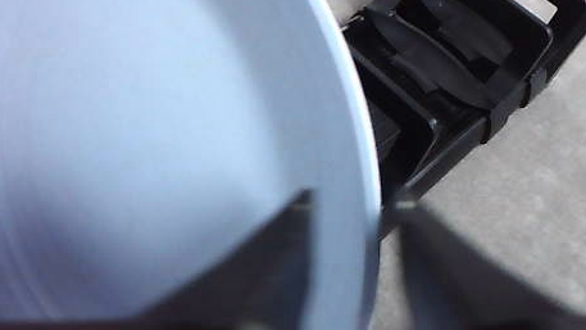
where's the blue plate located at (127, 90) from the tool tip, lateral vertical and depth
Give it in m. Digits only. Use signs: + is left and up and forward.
(0.074, 0.005, 0.062)

